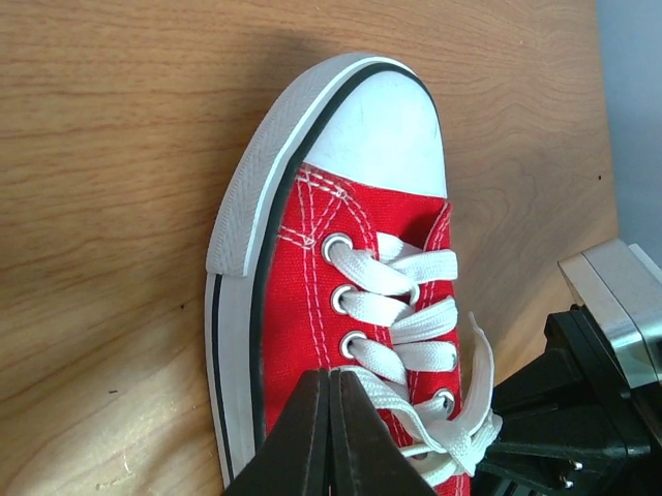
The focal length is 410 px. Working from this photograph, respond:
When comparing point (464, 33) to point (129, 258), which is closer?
point (129, 258)

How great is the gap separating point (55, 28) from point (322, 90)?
0.072 meters

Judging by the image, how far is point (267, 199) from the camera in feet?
0.374

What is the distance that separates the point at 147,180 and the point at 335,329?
72 millimetres

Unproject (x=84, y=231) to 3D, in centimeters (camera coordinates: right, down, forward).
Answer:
(-6.5, -0.5, 10.7)

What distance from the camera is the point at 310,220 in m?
0.117

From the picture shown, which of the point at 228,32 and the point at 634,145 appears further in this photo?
the point at 634,145

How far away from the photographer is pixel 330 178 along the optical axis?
11.7 centimetres

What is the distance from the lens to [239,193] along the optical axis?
119 millimetres

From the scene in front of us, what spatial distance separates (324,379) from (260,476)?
3.5 centimetres

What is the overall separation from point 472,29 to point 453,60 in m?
0.039

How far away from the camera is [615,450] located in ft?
0.499

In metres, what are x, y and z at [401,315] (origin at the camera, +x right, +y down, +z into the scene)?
(0.025, 0.022, 0.135)

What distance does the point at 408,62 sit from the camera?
8.38 inches

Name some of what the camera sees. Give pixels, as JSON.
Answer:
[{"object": "white lace", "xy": [414, 408]}]

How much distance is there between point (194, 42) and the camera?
0.130m

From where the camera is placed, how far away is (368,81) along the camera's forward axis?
0.126 meters
